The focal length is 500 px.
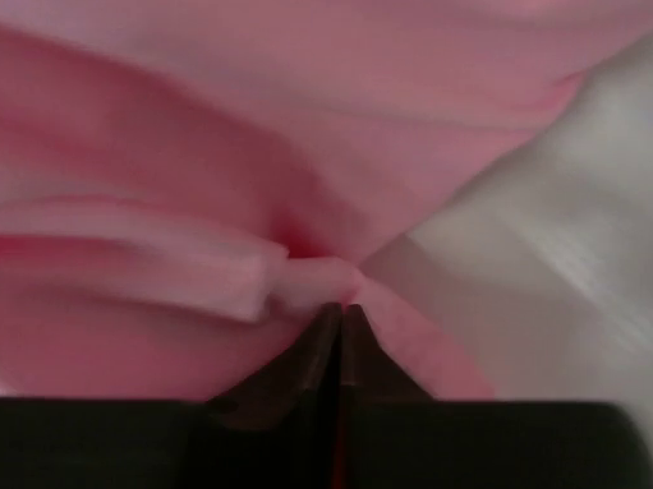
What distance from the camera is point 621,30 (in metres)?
0.124

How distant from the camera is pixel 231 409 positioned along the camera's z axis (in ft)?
0.240

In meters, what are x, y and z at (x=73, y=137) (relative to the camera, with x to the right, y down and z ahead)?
(-0.084, -0.036, 0.173)

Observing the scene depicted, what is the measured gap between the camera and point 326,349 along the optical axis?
0.106 metres

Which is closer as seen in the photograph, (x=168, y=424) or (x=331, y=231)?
(x=168, y=424)

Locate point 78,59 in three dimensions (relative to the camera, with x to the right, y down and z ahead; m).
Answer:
(-0.080, -0.060, 0.168)

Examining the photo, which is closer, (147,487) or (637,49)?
(147,487)

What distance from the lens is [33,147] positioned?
0.168 m

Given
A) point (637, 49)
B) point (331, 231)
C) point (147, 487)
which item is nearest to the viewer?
point (147, 487)

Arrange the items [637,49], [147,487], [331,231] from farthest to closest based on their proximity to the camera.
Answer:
[331,231] > [637,49] > [147,487]

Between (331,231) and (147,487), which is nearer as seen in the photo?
(147,487)

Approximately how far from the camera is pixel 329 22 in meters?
0.152

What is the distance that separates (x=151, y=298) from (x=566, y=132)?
13.9 centimetres

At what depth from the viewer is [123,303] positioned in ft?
0.555

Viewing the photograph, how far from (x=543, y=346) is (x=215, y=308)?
11.4 cm

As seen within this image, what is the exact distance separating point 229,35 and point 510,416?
0.154 m

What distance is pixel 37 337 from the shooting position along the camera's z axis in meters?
0.169

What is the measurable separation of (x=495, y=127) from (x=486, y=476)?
0.133m

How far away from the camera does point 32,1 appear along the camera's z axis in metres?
0.164

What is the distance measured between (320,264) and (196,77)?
2.90 inches

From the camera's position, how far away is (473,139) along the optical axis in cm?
15.1

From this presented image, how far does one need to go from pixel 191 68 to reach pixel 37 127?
55 mm

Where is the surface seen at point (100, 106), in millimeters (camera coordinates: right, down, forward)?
(-75, -46, 172)
